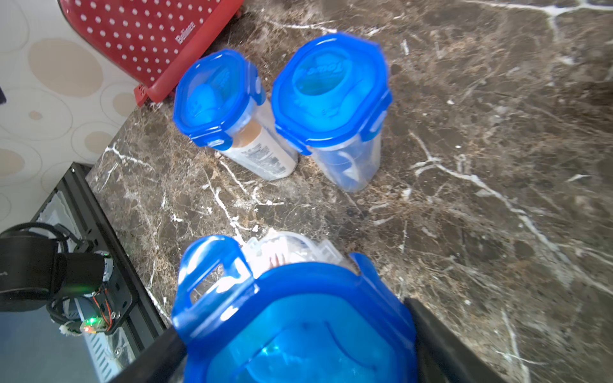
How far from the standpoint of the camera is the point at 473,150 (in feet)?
0.80

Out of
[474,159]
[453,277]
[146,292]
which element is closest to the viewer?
[453,277]

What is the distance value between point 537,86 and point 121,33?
596 millimetres

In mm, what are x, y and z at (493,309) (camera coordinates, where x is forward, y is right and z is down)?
(202, 178, 106)

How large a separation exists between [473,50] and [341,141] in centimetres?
26.7

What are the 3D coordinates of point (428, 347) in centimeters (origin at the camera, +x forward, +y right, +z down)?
(7.4, 4.3, 5.1)

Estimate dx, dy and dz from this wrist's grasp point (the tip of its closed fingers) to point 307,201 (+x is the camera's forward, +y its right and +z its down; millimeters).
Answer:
(199, 2, -36)

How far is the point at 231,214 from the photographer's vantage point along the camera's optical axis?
33.0cm

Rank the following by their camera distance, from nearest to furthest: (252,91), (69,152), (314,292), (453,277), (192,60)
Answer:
(314,292), (252,91), (453,277), (192,60), (69,152)

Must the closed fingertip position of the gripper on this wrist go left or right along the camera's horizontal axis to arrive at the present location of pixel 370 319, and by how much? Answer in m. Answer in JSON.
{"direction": "right", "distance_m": 0.023}

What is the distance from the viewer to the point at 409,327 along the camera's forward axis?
8.2cm

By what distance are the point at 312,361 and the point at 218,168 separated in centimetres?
33.7

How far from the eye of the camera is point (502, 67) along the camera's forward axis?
0.26 meters

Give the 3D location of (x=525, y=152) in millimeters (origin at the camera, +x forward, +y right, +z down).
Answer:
(227, 233, -37)

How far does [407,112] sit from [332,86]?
0.17m

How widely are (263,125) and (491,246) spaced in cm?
25.8

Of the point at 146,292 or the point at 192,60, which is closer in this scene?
the point at 146,292

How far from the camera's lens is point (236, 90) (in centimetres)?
18.6

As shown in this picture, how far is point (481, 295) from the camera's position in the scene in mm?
208

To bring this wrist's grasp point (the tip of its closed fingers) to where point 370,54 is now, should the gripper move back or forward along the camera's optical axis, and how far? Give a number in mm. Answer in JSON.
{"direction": "forward", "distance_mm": 53}

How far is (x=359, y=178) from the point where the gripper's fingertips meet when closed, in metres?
0.17

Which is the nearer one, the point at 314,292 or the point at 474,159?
the point at 314,292

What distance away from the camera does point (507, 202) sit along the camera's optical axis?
0.724 ft

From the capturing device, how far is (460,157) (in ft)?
0.81

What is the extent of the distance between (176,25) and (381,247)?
1.602ft

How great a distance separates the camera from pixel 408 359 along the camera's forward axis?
0.08 metres
